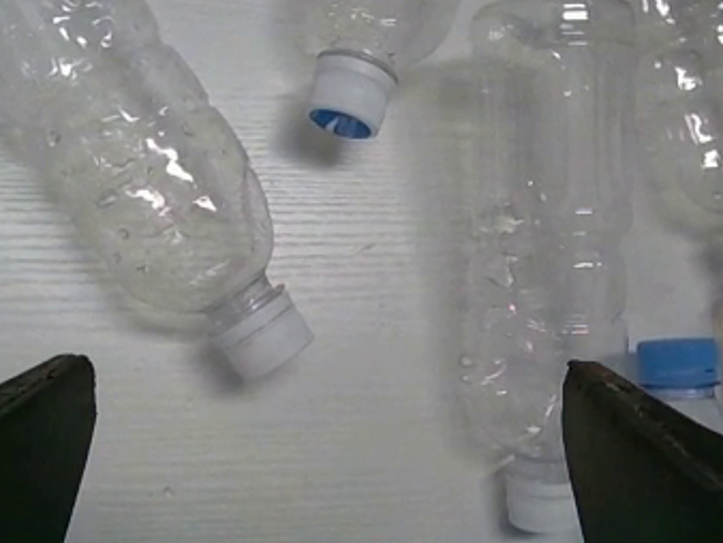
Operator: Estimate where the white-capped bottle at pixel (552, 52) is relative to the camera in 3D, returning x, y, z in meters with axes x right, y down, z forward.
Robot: 0.072, -0.084, 0.304
